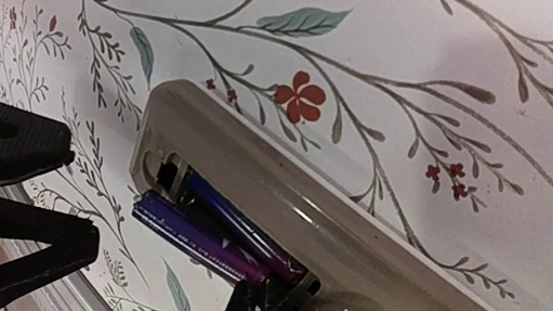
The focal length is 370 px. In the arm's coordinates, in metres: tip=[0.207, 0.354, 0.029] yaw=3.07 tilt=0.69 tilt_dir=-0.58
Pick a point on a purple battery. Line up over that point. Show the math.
Purple battery: at (203, 244)
Spot straight below the gripper: (298, 257)
Error right in the image ~ -0.016 m
Error up in the image ~ 0.012 m
Image right, in the arm's axes = (cos(yaw), sin(yaw)) = (cos(3.07), sin(3.07)) = (-0.997, 0.072)
Image up, in the arm's axes = (-sin(yaw), cos(yaw)) = (-0.072, -0.997)
Move = error right * image right + error up * image up = -0.016 * (-0.997, 0.072) + 0.012 * (-0.072, -0.997) = (0.015, -0.013) m
Goal = tip + move = (0.207, 0.354) + (0.015, -0.013) = (0.222, 0.341) m
Distance to move = sqrt(0.015**2 + (-0.013)**2) = 0.01985 m
Already lined up (within 0.02 m)? 0.01985 < 0.02, so yes
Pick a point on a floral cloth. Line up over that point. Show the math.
Floral cloth: at (386, 3)
Spot straight below the gripper: (298, 257)
Error right in the image ~ 0.026 m
Error up in the image ~ 0.076 m
Image right, in the arm's axes = (cos(yaw), sin(yaw)) = (cos(3.07), sin(3.07)) = (-0.997, 0.072)
Image up, in the arm's axes = (-sin(yaw), cos(yaw)) = (-0.072, -0.997)
Move = error right * image right + error up * image up = 0.026 * (-0.997, 0.072) + 0.076 * (-0.072, -0.997) = (-0.031, -0.074) m
Goal = tip + move = (0.207, 0.354) + (-0.031, -0.074) = (0.176, 0.280) m
Distance to move = sqrt((-0.031)**2 + (-0.074)**2) = 0.080 m
Already lined up (within 0.02 m)? 0.080 >= 0.02, so no
